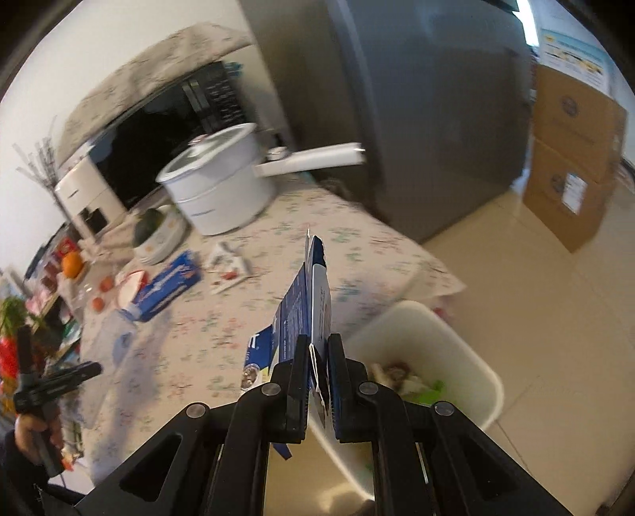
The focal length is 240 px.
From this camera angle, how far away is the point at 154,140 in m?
0.463

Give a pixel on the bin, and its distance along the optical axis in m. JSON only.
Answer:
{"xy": [468, 357], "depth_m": 0.269}

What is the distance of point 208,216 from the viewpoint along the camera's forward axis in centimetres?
45.0

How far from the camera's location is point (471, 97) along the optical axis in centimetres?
40.8

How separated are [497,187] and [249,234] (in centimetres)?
90.6

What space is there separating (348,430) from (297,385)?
0.026 m

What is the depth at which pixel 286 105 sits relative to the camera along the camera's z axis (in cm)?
73.1

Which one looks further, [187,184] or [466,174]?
[466,174]

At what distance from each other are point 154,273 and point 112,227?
349 millimetres

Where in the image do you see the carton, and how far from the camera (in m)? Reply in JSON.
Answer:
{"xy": [314, 301], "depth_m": 0.120}

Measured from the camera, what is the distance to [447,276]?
33.1cm

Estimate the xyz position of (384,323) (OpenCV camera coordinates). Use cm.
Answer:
(9.3, 6.4, 33.7)

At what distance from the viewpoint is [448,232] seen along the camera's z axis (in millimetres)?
730

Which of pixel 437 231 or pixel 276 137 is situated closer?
pixel 437 231

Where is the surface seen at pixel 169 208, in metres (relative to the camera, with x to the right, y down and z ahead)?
(-0.377, -0.177, 0.515)

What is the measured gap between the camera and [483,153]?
560 millimetres

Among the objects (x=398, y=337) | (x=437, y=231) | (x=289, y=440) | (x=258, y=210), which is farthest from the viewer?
(x=437, y=231)

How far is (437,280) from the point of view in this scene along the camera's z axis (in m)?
0.334

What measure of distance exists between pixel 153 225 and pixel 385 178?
552 mm
